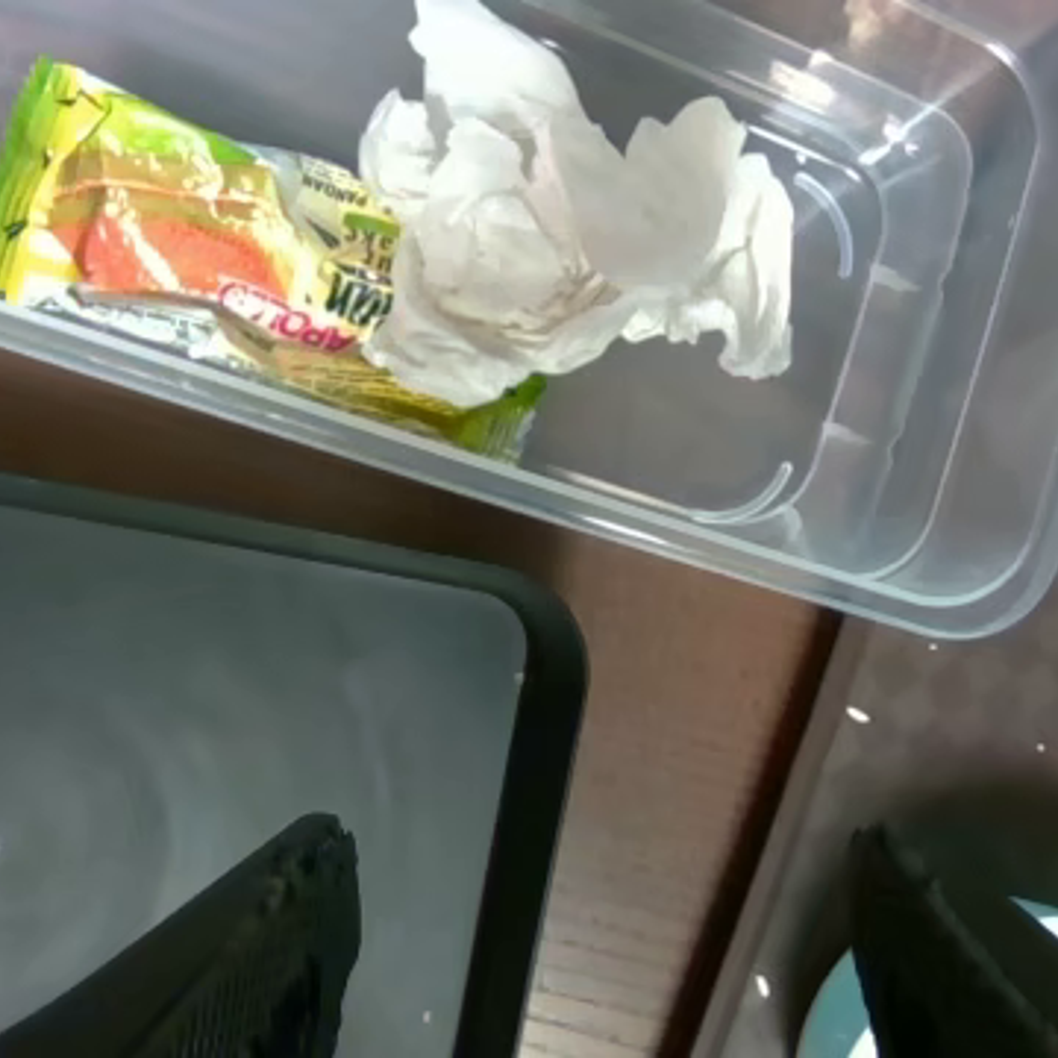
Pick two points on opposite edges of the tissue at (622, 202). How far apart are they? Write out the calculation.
Physical size: about 9.3 cm
Endpoints: (383, 202), (789, 202)
Apparent size = 789 - 383 = 406 px
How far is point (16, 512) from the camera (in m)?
0.234
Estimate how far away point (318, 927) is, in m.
0.083
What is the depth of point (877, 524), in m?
0.270
